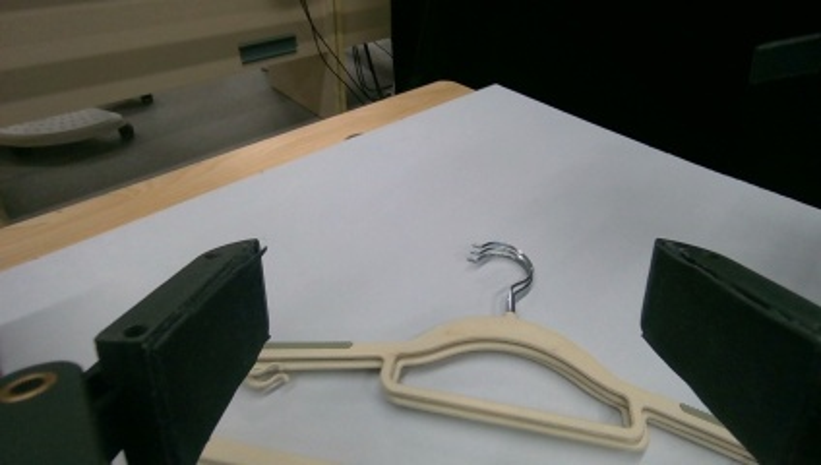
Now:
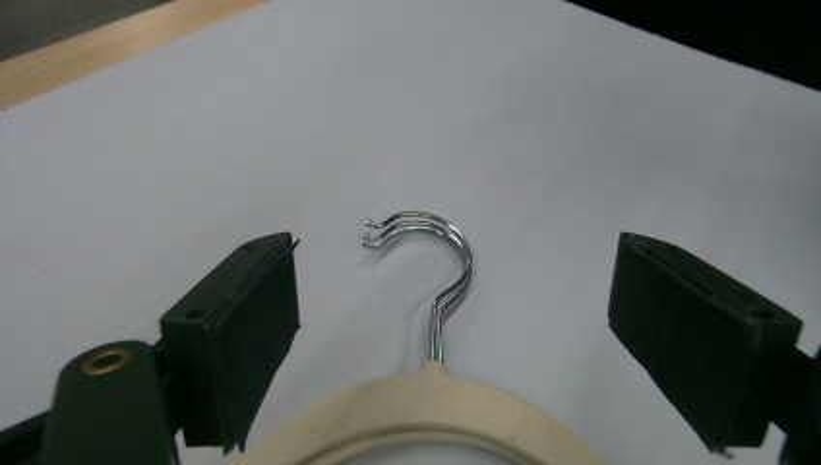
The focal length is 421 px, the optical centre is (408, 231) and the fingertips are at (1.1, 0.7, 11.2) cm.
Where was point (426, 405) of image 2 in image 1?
[506, 330]
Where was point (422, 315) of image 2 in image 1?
[502, 297]
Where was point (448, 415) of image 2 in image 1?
[518, 335]
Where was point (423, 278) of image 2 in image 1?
[503, 279]
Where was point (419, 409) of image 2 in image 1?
[502, 331]
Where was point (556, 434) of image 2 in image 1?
[580, 352]
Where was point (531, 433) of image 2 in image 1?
[565, 349]
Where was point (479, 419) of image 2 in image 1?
[536, 340]
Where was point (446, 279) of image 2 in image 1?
[517, 281]
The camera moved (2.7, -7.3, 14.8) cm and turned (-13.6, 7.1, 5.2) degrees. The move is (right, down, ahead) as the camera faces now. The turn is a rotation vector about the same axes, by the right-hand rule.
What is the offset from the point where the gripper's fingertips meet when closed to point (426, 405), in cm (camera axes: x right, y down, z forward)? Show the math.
Match in image 1: (506, 330)
Lens distortion: small
Without the rotation = (506, 330) rotated by (13.6, -7.1, -5.2) degrees = (454, 221)
Disparity in y = 221 - 405 = -184 px
Pixels from centre = 221 - 231 = -10 px
Depth = (focal length * move down - pixels from centre * move ahead) / disparity = (421 * (-7.3) - (-10) * 14.8) / (-184) = (-3073.3 - (-148)) / (-184) = -2925.3 / (-184) = 15.9 cm
Right of the camera = (x - centre x) * depth / focal length = (426 - 408) * 15.9 / 421 = 0.7 cm
Down from the camera = (y - centre y) * depth / focal length = (405 - 231) * 15.9 / 421 = 6.6 cm
From the fingertips = (right, down, depth) - fingertips = (0.7, 6.6, 15.9) - (1.1, 0.7, 11.2) = (-0.4, 5.9, 4.7) cm
Would closing now pinch that exact spot? no
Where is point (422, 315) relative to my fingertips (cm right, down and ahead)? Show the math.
Match in image 1: (502, 297)
Lens distortion: small
Without the rotation = (502, 297) rotated by (13.6, -7.1, -5.2) degrees = (449, 190)
Disparity in y = 190 - 315 = -125 px
Pixels from centre = 190 - 231 = -41 px
Depth = (focal length * move down - pixels from centre * move ahead) / disparity = (421 * (-7.3) - (-41) * 14.8) / (-125) = (-3073.3 - (-606.8)) / (-125) = -2466.5 / (-125) = 19.7 cm
Right of the camera = (x - centre x) * depth / focal length = (422 - 408) * 19.7 / 421 = 0.7 cm
Down from the camera = (y - centre y) * depth / focal length = (315 - 231) * 19.7 / 421 = 3.9 cm
From the fingertips = (right, down, depth) - fingertips = (0.7, 3.9, 19.7) - (1.1, 0.7, 11.2) = (-0.4, 3.2, 8.5) cm
Would closing now pinch that exact spot? no
